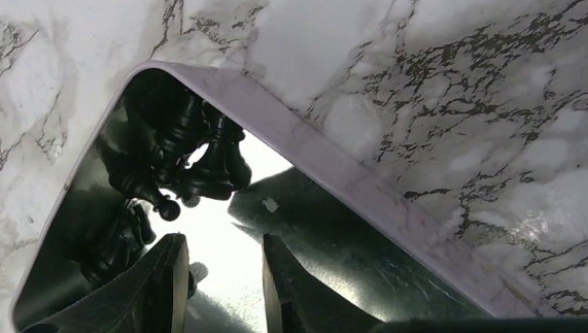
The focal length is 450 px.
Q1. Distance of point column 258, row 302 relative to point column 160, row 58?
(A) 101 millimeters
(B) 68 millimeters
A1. (A)

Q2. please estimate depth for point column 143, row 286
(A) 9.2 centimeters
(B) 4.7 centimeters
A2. (A)

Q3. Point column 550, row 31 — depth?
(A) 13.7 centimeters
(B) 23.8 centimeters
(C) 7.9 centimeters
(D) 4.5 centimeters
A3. (A)

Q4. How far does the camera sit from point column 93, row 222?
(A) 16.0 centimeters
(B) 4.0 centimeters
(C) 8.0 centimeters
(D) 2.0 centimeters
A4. (A)

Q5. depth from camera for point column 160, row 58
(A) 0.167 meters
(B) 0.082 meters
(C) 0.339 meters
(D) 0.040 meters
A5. (A)

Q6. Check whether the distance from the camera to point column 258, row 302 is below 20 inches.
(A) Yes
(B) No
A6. (A)

